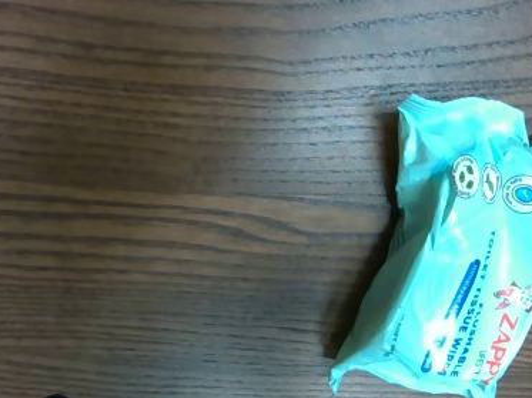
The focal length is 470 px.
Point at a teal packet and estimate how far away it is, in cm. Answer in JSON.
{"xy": [491, 191], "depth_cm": 15.9}
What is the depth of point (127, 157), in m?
0.177
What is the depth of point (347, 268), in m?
0.199
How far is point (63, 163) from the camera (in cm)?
17.5
